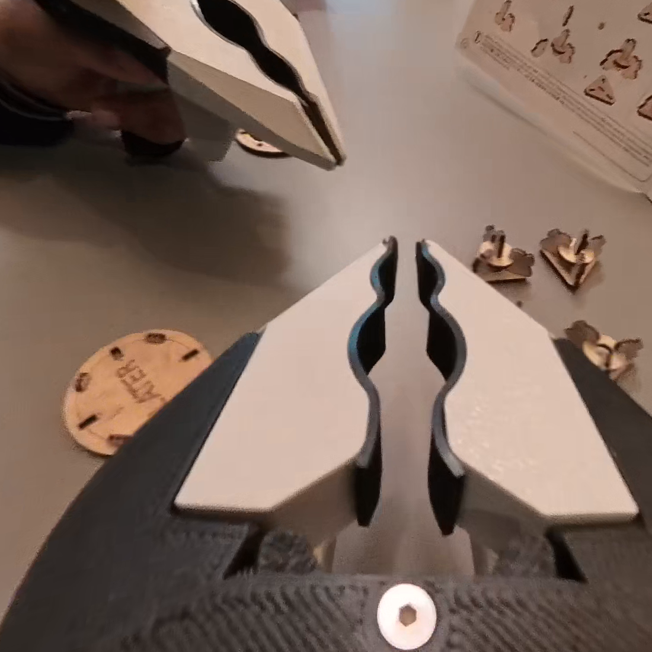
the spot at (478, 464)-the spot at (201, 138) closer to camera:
the spot at (478, 464)
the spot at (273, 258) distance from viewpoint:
0.241 metres
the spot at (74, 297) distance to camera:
0.234 metres
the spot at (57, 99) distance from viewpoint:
0.260 metres
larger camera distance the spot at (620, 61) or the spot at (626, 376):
the spot at (620, 61)
